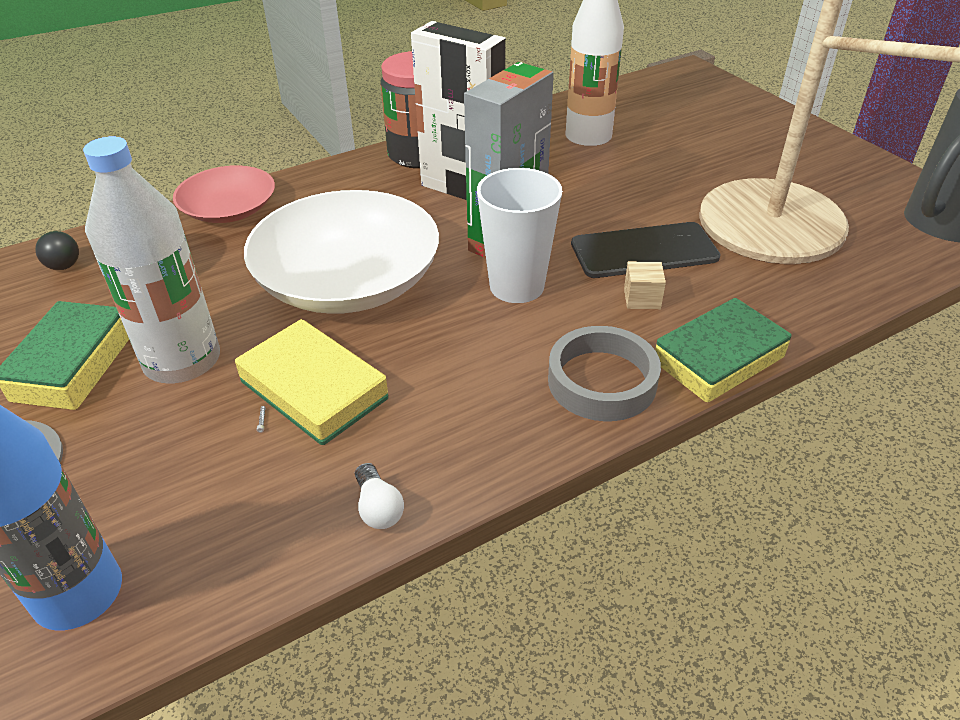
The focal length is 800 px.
Q: between the ball at [57, 250] and the bowl at [224, 193] which is further from camera
A: the bowl
Q: please estimate depth for the sponge at [63, 355]
A: 68.0 cm
Q: What is the distance between the camera and the spot at [872, 463]?
A: 163.5 cm
Q: In terms of depth, which comes first from the camera: the spot at [343, 166] or the spot at [393, 210]?
A: the spot at [393, 210]
Q: Find the distance between the spot at [101, 293] and the camera.
A: 79.8 cm
Q: Which is further off, the spot at [413, 163] or the spot at [525, 283]?
A: the spot at [413, 163]
Q: How far do you reckon the ball at [57, 250] is from the sponge at [63, 355]?
A: 17.5 cm
Q: Find the depth of the spot at [667, 20].
A: 344.7 cm
